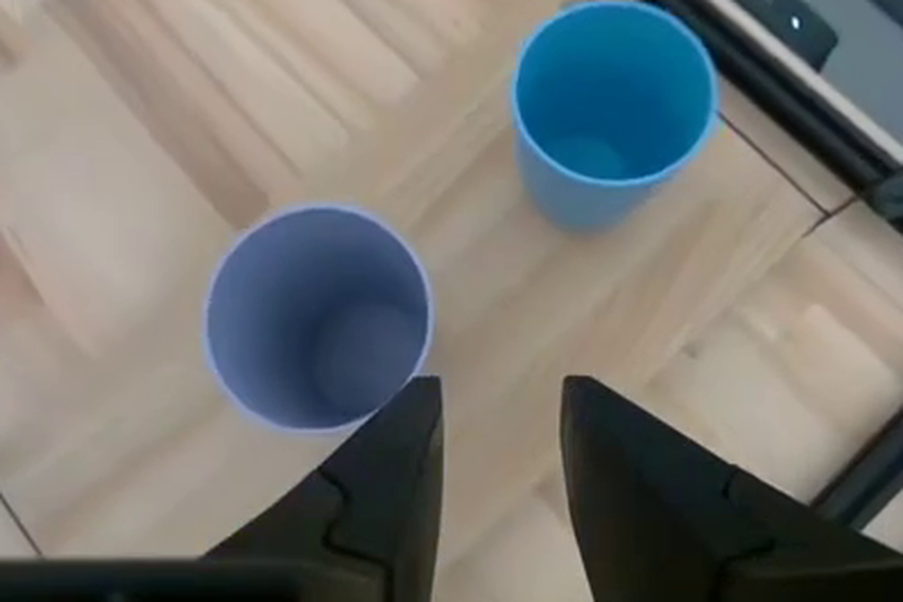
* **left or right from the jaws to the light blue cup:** right
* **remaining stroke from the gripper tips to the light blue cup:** 26 centimetres
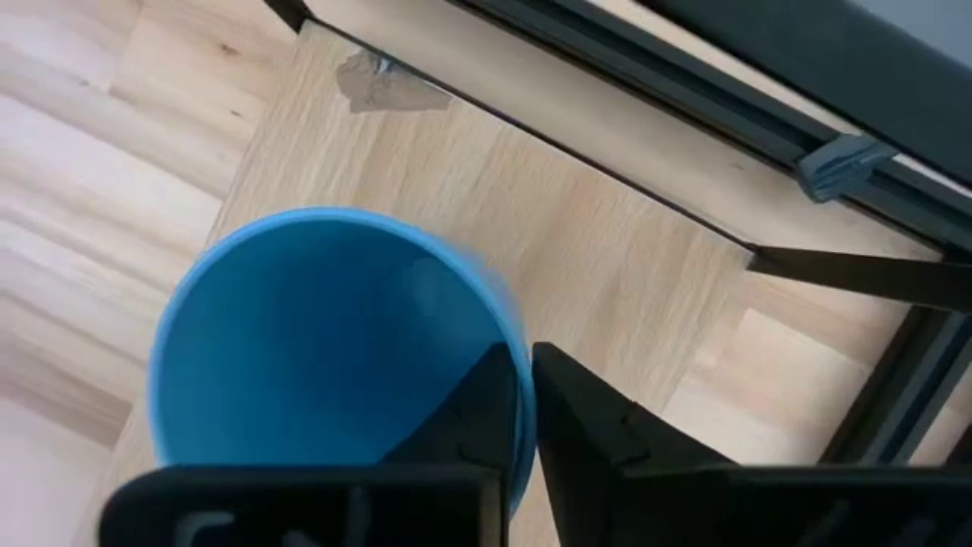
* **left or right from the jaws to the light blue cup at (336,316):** left
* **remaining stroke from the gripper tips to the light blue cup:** 4 centimetres
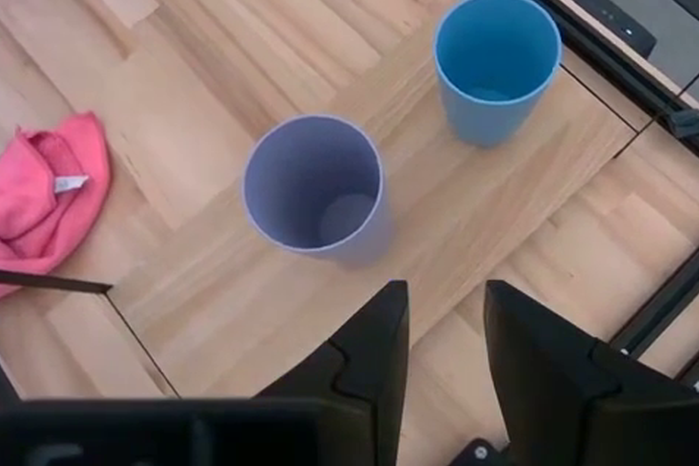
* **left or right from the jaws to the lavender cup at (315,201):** left
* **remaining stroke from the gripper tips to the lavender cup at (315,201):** 24 centimetres
